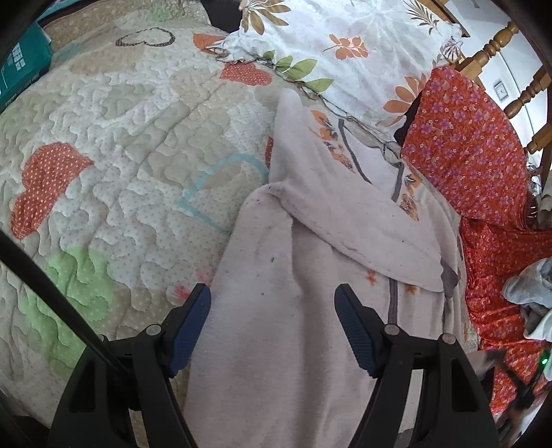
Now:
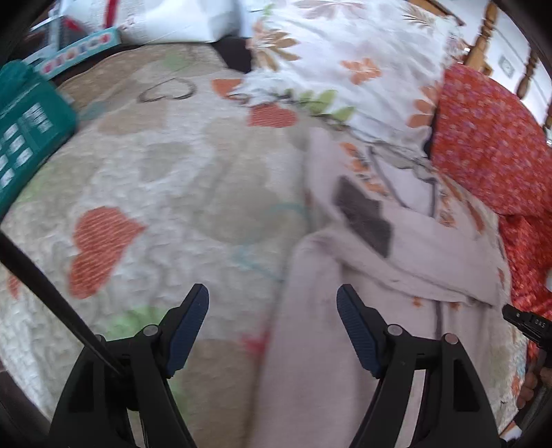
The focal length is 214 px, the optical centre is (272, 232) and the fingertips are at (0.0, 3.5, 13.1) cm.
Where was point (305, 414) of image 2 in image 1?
[247, 387]
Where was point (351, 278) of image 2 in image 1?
[303, 237]
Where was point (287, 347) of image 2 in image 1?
[226, 305]
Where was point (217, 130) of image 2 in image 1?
[185, 78]
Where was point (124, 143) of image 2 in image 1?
[89, 82]
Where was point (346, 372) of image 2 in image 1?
[292, 342]
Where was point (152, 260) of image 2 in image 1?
[92, 198]
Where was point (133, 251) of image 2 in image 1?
[75, 187]
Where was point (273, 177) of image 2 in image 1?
[234, 128]
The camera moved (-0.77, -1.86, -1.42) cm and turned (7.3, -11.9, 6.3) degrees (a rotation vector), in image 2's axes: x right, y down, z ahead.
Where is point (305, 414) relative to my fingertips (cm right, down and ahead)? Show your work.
Match in image 1: (247, 387)
Lens distortion: too large to triangulate
Depth by eye ~ 11.4 cm
Right of the camera ~ 2.4 cm
Down from the camera ~ 13.4 cm
From the fingertips = (right, down, depth) - fingertips = (2.4, 13.4, 11.4) - (0.0, 3.5, 13.1) = (2.4, 9.9, -1.7) cm
Between the fingers? no
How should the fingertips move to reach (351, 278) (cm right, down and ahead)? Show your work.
Match in image 1: (303, 237)
Lens distortion: too large to triangulate
Depth by eye ~ 19.2 cm
Right of the camera ~ 7.6 cm
Down from the camera ~ 4.4 cm
From the fingertips = (right, down, depth) - fingertips = (7.6, 4.4, 19.2) - (0.0, 3.5, 13.1) = (7.6, 0.9, 6.1) cm
Between the fingers? no
